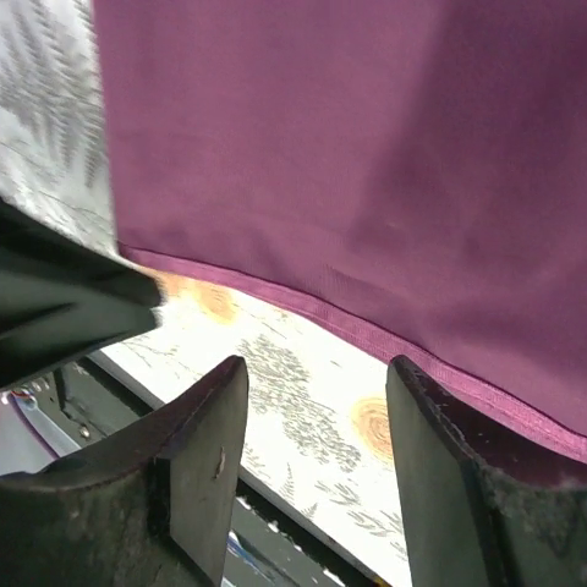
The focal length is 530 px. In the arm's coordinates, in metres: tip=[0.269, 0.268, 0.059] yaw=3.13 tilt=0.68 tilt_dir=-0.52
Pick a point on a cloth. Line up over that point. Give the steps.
Cloth: pixel (510, 182)
Spot straight below the gripper: (411, 278)
Error right in the image ≈ 0.029 m
Error up in the image ≈ 0.041 m
Image right, in the arm's axes = (cos(yaw), sin(yaw)) = (cos(3.13), sin(3.13)) = (-1.000, 0.012)
Image up, in the arm's axes = (-sin(yaw), cos(yaw)) = (-0.012, -1.000)
Move = error right × image right + error up × image up = 0.029 × (-1.000, 0.012) + 0.041 × (-0.012, -1.000) = (-0.029, -0.041) m
Goal = tip + move = (0.269, 0.268) + (-0.029, -0.041) = (0.240, 0.227) m
Distance to move = √((-0.029)² + (-0.041)²) = 0.050 m
Lined up to begin with (within 0.02 m)? 0.050 ≥ 0.02, so no
